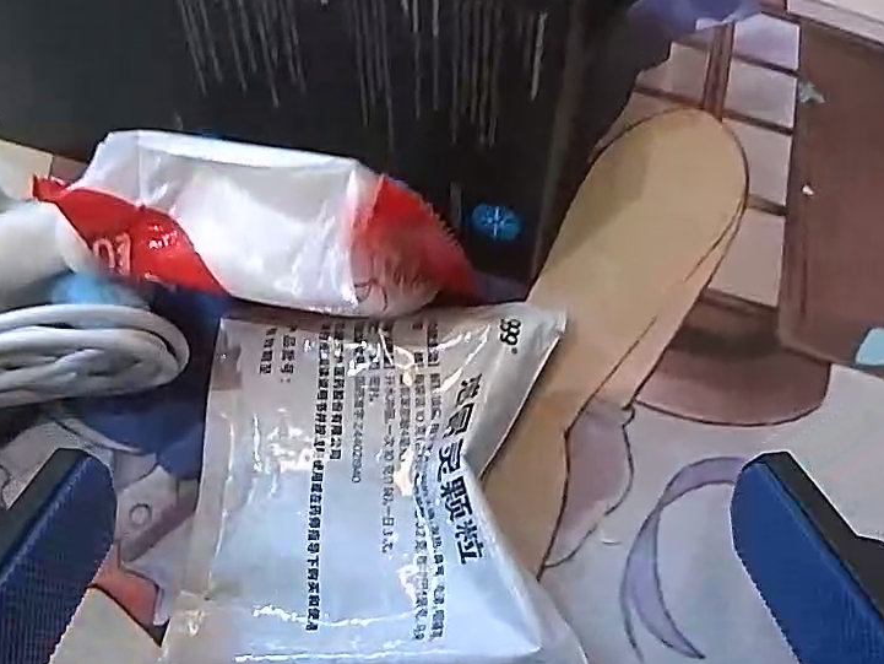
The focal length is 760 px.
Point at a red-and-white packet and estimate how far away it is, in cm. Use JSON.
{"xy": [289, 228], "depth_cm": 11.3}
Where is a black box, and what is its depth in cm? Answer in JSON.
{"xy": [473, 85], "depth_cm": 12.4}
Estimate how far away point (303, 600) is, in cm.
11.5
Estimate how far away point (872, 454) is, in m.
0.13
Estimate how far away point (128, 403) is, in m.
0.15
